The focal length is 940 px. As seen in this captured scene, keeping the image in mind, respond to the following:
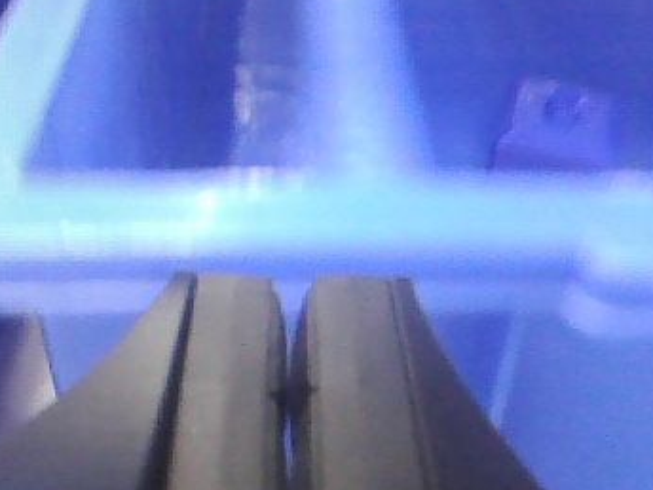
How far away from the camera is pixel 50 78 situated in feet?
0.653

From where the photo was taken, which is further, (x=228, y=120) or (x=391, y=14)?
(x=391, y=14)

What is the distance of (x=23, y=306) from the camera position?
172 mm

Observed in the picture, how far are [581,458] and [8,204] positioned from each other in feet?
0.428

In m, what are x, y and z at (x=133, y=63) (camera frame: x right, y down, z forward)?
(-0.061, -0.057, 0.290)

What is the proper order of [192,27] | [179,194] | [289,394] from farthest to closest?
[192,27]
[179,194]
[289,394]

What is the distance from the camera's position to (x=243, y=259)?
16.8cm

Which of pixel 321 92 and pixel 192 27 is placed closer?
pixel 192 27

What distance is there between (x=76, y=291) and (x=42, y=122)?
0.136ft

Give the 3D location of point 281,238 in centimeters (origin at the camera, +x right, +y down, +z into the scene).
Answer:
(-0.8, -0.1, 16.7)

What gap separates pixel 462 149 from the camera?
46.3 centimetres

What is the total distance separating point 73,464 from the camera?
0.253ft

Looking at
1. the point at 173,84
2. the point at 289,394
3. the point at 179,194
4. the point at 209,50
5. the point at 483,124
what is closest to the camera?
the point at 289,394

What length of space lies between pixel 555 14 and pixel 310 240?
0.447m

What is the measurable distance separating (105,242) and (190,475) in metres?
0.085

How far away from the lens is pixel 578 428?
204mm

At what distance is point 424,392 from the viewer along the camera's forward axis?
96 mm

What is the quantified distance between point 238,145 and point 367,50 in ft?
0.385

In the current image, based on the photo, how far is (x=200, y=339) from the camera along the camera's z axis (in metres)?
0.107

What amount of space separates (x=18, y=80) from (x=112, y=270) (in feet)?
0.191

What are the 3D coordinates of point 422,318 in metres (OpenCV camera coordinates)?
(0.011, 0.008, 0.110)

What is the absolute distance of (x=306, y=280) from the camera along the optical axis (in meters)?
0.173

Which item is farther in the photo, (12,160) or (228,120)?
(228,120)
